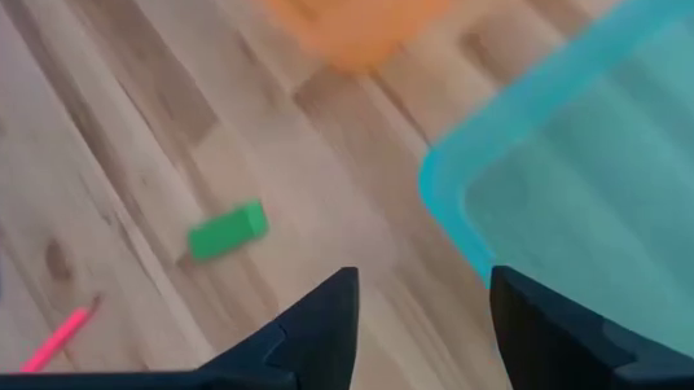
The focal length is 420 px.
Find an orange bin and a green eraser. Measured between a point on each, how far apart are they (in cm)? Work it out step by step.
Orange bin: pixel (351, 17), depth ~ 25.0 cm
Green eraser: pixel (236, 228), depth ~ 24.8 cm
Offset in the image plane ~ 14.3 cm
Depth offset = 25.0 - 24.8 = 0.2 cm
Total distance = sqrt(offset in the image plane**2 + depth offset**2) = sqrt(14.3**2 + 0.2**2) = 14.3 cm
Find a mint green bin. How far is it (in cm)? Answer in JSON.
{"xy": [610, 184], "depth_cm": 20.9}
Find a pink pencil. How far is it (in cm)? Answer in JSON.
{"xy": [78, 319], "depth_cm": 27.2}
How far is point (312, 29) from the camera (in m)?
0.256
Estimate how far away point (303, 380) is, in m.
0.061
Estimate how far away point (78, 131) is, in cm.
29.1
